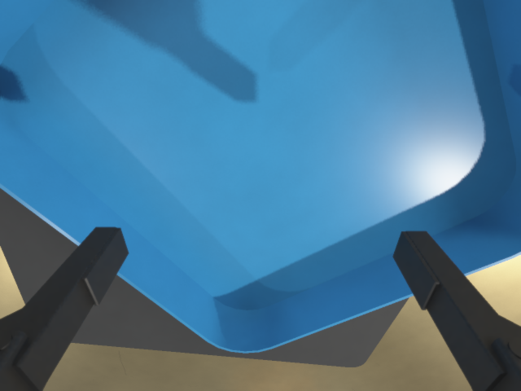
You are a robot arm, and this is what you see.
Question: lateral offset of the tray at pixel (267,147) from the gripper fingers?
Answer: 0.003 m right

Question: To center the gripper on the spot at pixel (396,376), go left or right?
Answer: right

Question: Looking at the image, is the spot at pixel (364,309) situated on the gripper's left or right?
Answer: right

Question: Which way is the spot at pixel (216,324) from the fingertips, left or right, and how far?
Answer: 0.032 m left

